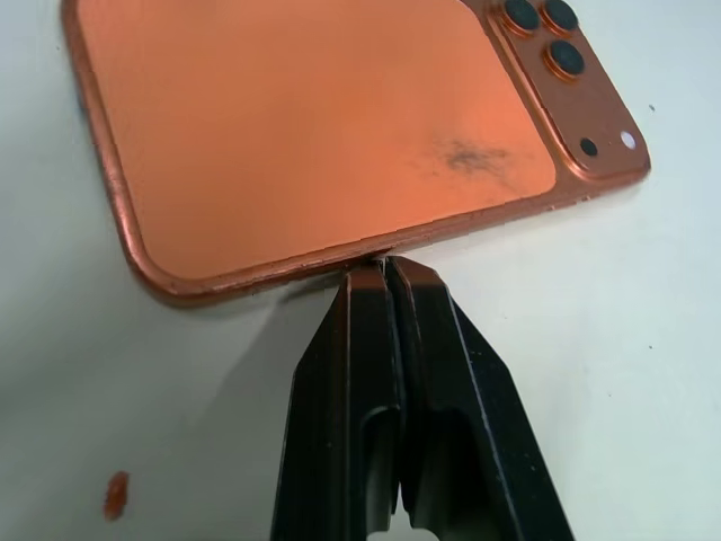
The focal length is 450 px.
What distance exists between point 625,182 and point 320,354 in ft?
0.376

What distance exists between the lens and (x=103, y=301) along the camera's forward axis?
8.2 centimetres

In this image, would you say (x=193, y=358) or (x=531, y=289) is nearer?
(x=193, y=358)

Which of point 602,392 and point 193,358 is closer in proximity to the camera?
point 193,358

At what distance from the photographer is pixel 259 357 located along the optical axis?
0.087 meters

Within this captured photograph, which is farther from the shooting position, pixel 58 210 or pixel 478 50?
pixel 478 50

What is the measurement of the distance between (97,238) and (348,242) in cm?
4.8

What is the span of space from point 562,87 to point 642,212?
0.048 metres

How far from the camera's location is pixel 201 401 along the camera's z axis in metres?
0.084

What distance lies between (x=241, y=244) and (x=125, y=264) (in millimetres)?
22

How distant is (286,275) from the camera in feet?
0.293

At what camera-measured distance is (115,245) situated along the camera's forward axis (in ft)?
0.275

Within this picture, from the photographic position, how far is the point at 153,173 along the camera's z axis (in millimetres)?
85

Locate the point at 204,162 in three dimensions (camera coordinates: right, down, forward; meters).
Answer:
(-0.030, -0.021, 0.088)

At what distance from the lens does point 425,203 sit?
103 mm

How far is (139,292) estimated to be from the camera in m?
0.083

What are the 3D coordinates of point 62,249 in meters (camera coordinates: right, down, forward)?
(-0.054, -0.004, 0.081)

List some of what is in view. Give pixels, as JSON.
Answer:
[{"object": "phone", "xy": [316, 135]}]
